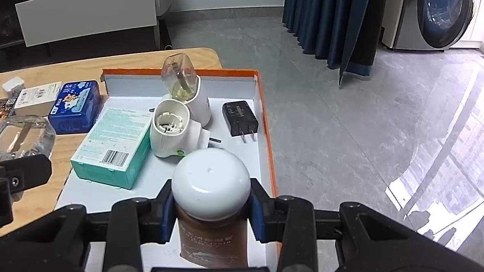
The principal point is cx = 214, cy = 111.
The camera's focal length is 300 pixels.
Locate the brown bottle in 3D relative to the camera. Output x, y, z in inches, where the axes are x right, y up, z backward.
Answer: (0.0, -2.1, -4.6)
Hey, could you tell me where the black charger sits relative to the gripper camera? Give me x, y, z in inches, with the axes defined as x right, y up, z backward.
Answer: (1.5, -0.3, -14.7)
